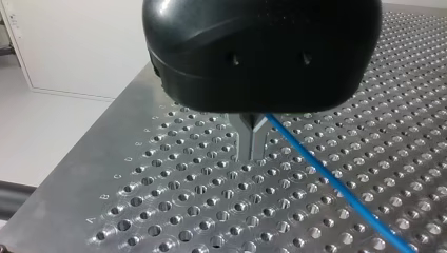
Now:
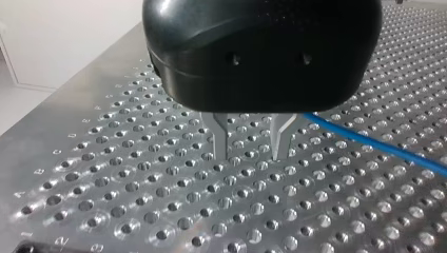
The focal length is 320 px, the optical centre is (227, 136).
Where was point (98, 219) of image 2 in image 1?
[169, 244]
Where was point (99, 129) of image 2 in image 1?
[152, 151]
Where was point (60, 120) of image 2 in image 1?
[114, 143]
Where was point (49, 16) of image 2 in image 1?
[63, 22]
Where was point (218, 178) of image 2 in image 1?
[272, 201]
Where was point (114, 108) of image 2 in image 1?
[162, 129]
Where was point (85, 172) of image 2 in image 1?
[148, 196]
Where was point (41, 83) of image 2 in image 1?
[56, 88]
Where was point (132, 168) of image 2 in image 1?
[190, 191]
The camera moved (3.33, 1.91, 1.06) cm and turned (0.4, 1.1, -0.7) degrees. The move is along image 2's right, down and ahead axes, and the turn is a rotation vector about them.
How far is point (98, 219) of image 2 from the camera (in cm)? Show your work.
Same point in image 1: (169, 244)
Lens distortion: small
With the camera's turn undone = (169, 244) rotated by (-0.4, -1.1, 0.7) degrees = (161, 246)
Shift in x = 161 - 98 = 63 px
Pixels from centre = 161 - 227 = -66 px
Depth = (focal length * move right - pixels from centre * move ahead) / shift = (320 * 3.33 - (-66) * 1.06) / 63 = (1065.6 - (-69.96)) / 63 = 1135.56 / 63 = 18.0 cm
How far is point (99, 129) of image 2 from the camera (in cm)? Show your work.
Same point in image 1: (152, 151)
Lens distortion: small
With the camera's turn undone = (152, 151) rotated by (-0.4, -1.1, 0.7) degrees = (145, 152)
Shift in x = 145 - 99 = 46 px
Pixels from centre = 145 - 227 = -82 px
Depth = (focal length * move right - pixels from centre * move ahead) / shift = (320 * 3.33 - (-82) * 1.06) / 46 = (1065.6 - (-86.92)) / 46 = 1152.52 / 46 = 25.1 cm
